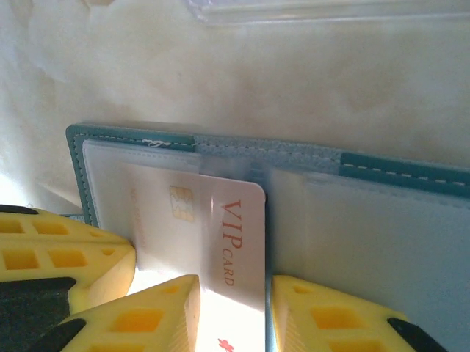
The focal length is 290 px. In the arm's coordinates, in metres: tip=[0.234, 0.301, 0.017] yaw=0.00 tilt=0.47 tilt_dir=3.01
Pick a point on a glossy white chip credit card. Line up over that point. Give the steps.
Glossy white chip credit card: at (221, 235)
Where the gripper would land: (237, 288)
Gap right in the image ≈ -0.006 m
Gap up in the image ≈ 0.018 m
Image right, in the arm's axes = (cos(yaw), sin(yaw)) = (cos(0.00), sin(0.00)) = (1.000, 0.000)
Image up, in the arm's axes = (-sin(yaw), cos(yaw)) = (0.000, 1.000)
Move = gap right · image right + gap up · image up = -0.006 · (1.000, 0.000) + 0.018 · (0.000, 1.000) = (-0.006, 0.018) m
New position = tip + move = (0.234, 0.301) + (-0.006, 0.018) = (0.228, 0.319) m
Distance to move = √((-0.006)² + 0.018²) = 0.019 m
Lined up before moving (within 0.02 m)? 0.019 < 0.02, so yes
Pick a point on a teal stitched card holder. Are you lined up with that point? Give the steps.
Teal stitched card holder: at (382, 235)
Where the gripper would land: (237, 288)
Gap right in the image ≈ 0.037 m
Gap up in the image ≈ 0.027 m
Image right, in the arm's axes = (cos(yaw), sin(yaw)) = (cos(0.00), sin(0.00)) = (1.000, 0.000)
Image up, in the arm's axes = (-sin(yaw), cos(yaw)) = (0.000, 1.000)
Move = gap right · image right + gap up · image up = 0.037 · (1.000, 0.000) + 0.027 · (0.000, 1.000) = (0.037, 0.027) m
New position = tip + move = (0.234, 0.301) + (0.037, 0.027) = (0.271, 0.328) m
Distance to move = √(0.037² + 0.027²) = 0.046 m
Lined up (within 0.02 m)? 0.046 ≥ 0.02, so no
